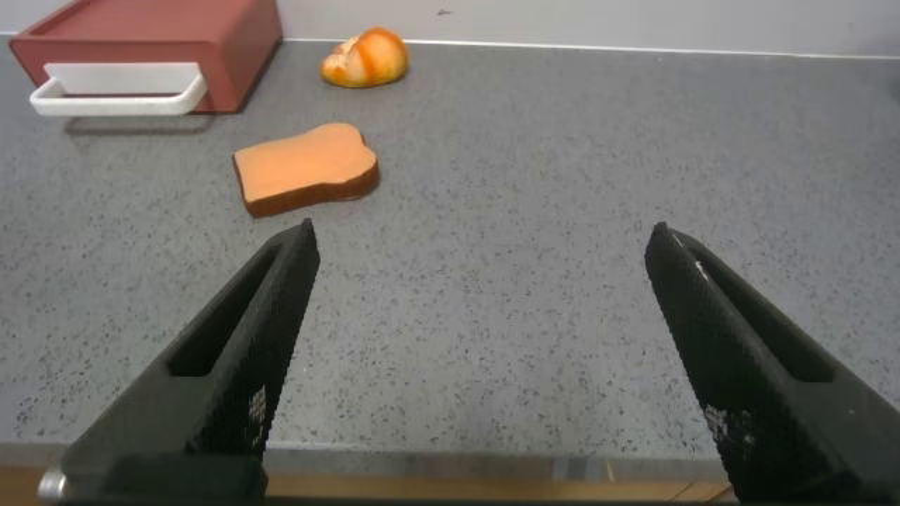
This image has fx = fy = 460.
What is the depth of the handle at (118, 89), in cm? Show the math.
True size ≈ 15.6 cm
Endpoints: (35, 90), (205, 88)
Size in the image = sqrt((205 - 35)^2 + (90 - 88)^2) = 170 px
Distance = focal length * true size / size in the image = 460 * 15.6 / 170 = 42.2 cm
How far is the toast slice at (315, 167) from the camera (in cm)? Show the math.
True size ≈ 11.4 cm
Endpoints: (241, 187), (373, 152)
Size in the image = sqrt((373 - 241)^2 + (187 - 152)^2) = 137 px
Distance = focal length * true size / size in the image = 460 * 11.4 / 137 = 38.3 cm
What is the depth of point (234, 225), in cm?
37.3
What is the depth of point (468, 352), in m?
0.295
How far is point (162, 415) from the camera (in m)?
0.067
